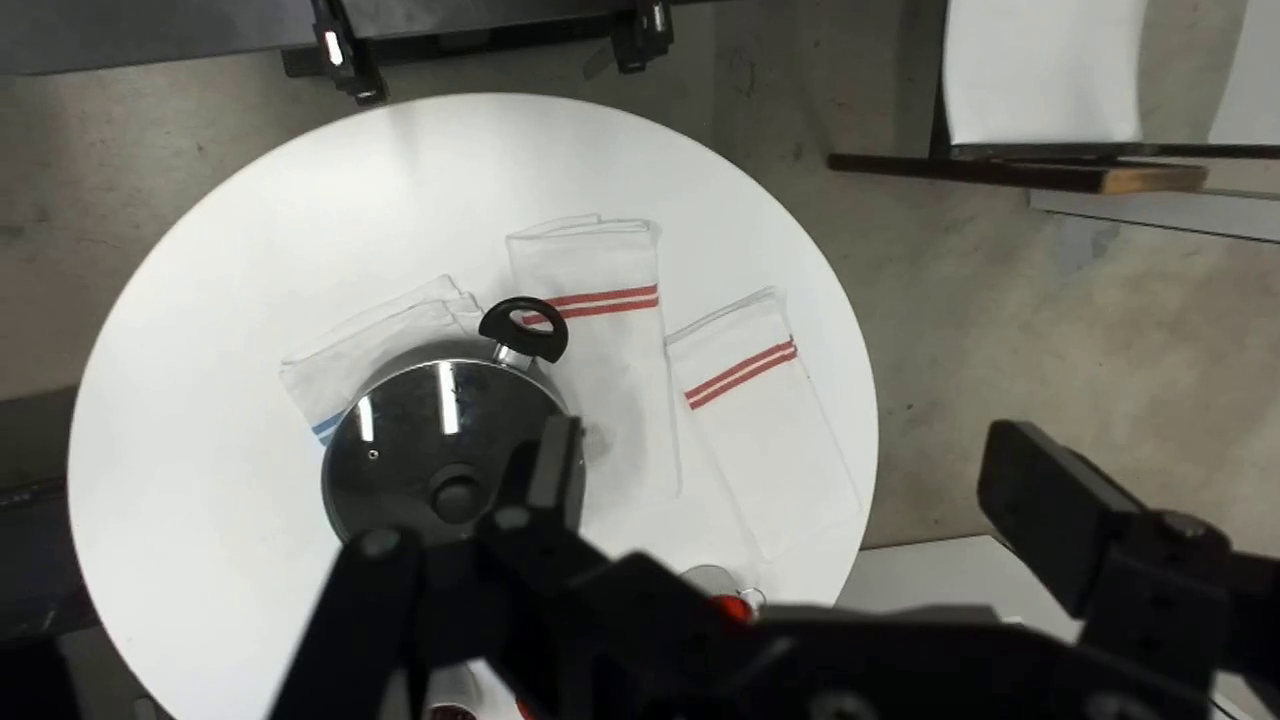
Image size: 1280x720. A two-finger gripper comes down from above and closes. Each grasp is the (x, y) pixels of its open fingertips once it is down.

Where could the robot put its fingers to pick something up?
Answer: [[511, 354], [544, 285]]

